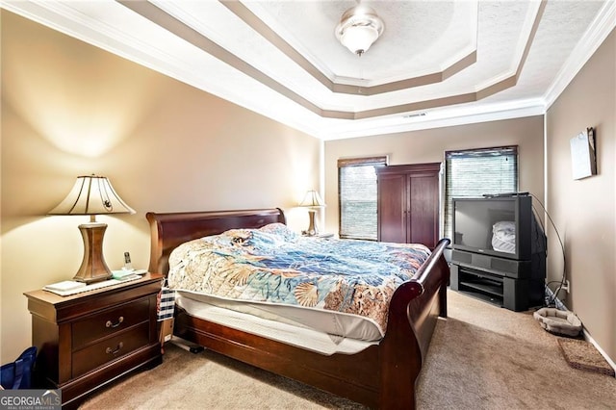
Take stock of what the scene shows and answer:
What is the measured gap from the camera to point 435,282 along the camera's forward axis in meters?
2.55

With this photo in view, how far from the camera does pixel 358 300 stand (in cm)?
167

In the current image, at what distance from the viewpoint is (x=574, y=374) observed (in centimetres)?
210

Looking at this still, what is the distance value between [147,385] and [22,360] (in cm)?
74

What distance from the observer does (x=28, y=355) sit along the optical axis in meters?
1.73

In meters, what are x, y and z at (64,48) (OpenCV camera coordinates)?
(-1.80, -1.15, 2.10)

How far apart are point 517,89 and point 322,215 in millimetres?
3605

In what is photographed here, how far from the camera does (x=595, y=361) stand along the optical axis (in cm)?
217

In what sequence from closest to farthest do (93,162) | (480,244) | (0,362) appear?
(0,362) → (93,162) → (480,244)

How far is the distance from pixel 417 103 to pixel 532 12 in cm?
214

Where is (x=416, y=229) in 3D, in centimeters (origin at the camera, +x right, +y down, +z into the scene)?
(175, 40, 459)

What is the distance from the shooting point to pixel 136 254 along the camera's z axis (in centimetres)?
255

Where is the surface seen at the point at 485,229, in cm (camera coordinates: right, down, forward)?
(235, 32, 376)

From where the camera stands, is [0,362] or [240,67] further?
[240,67]

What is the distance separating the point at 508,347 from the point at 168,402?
2727 mm

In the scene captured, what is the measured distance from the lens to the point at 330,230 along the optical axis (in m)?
5.76

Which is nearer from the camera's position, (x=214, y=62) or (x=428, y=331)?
(x=428, y=331)

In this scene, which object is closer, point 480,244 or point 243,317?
point 243,317

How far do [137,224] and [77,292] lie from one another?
838mm

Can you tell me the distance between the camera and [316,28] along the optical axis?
2764 mm

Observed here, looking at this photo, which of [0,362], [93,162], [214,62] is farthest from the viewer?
[214,62]

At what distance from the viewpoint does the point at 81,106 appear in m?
2.21

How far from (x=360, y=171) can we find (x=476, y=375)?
385 cm
